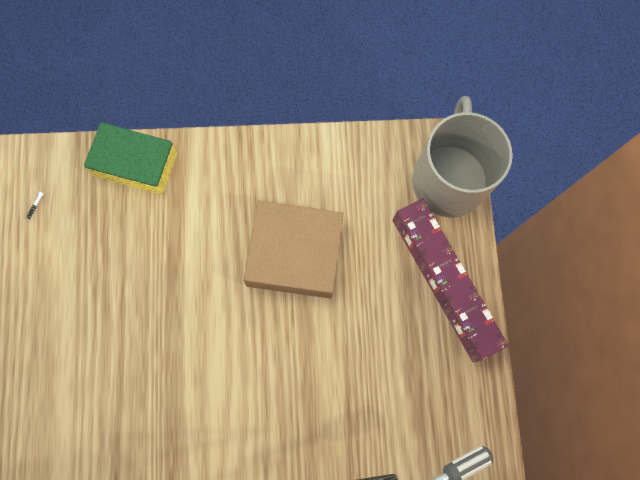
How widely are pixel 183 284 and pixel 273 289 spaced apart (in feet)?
0.343

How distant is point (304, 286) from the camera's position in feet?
2.240

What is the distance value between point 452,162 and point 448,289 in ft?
0.551

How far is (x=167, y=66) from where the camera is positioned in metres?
1.664

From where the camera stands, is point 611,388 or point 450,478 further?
point 611,388

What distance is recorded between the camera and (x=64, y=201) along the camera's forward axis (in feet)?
2.433

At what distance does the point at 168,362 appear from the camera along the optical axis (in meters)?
0.700

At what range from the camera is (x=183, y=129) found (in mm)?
768

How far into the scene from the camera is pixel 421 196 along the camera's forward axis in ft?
2.424

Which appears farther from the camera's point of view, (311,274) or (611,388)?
(611,388)

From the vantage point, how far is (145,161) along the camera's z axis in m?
0.719

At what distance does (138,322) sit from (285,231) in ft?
0.646

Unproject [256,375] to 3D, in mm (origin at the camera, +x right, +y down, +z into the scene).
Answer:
(-71, 151, 699)

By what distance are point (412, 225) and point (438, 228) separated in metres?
0.029

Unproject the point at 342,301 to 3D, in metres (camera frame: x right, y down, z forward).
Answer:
(0.026, 0.071, 0.722)

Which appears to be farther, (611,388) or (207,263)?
(611,388)

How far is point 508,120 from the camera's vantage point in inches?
65.14
